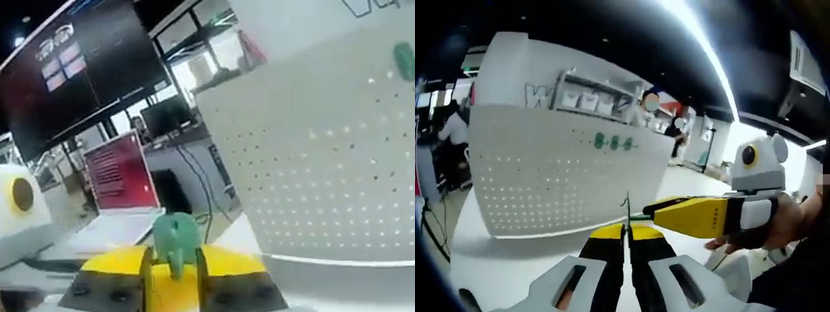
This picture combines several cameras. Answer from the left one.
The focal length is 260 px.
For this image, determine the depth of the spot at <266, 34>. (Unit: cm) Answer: Its depth is about 259.7 cm.
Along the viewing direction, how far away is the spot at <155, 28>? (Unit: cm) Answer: Around 445.2 cm.
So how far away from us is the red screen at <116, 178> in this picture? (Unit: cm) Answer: The depth is 81.5 cm.
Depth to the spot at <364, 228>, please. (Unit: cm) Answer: About 35.7 cm from the camera.
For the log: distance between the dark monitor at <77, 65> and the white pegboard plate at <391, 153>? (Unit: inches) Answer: Estimated: 28.3 in.
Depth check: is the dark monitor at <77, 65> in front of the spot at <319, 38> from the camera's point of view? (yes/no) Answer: Yes.
